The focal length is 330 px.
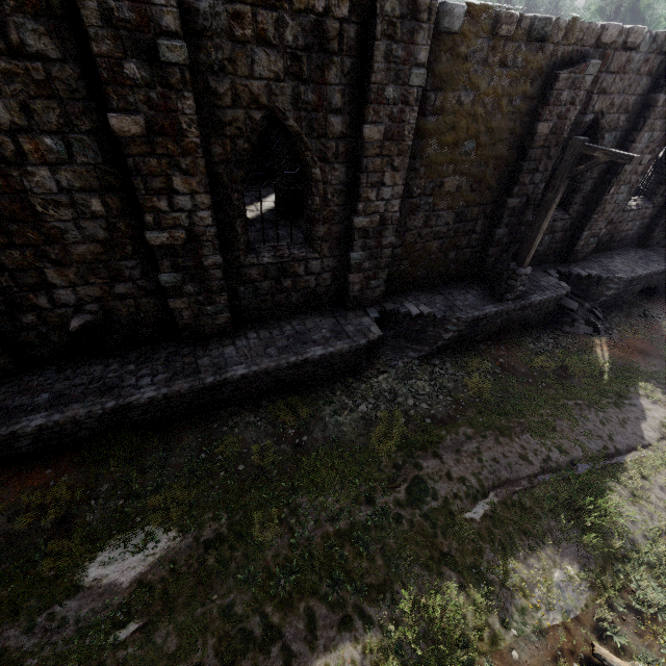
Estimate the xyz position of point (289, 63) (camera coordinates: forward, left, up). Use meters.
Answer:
(6.15, 0.80, 4.97)

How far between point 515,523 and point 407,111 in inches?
355

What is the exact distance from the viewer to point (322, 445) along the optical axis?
308 inches

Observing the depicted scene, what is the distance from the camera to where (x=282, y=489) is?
6.93m

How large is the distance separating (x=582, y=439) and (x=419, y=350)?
4740 millimetres

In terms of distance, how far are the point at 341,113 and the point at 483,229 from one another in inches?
247

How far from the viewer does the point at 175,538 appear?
6039mm

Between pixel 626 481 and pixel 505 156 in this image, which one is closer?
pixel 626 481

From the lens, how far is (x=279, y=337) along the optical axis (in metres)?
9.12

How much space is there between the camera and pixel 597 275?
1318 centimetres

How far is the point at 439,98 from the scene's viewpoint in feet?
25.4

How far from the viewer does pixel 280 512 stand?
655 cm

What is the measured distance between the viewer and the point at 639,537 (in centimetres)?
685

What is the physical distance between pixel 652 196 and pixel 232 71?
17296 millimetres

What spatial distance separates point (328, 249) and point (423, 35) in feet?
15.5

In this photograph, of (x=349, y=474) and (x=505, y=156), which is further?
(x=505, y=156)

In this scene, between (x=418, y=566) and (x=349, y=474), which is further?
(x=349, y=474)

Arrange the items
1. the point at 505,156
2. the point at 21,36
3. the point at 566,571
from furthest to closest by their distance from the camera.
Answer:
the point at 505,156, the point at 566,571, the point at 21,36

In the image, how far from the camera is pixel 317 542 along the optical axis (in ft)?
20.4

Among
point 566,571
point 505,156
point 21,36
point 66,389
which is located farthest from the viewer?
point 505,156

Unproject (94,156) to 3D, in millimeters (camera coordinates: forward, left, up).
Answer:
(5867, 4208, 3108)

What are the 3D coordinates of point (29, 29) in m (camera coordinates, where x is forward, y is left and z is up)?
(4.73, 4.31, 4.31)

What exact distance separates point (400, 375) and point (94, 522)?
775 centimetres
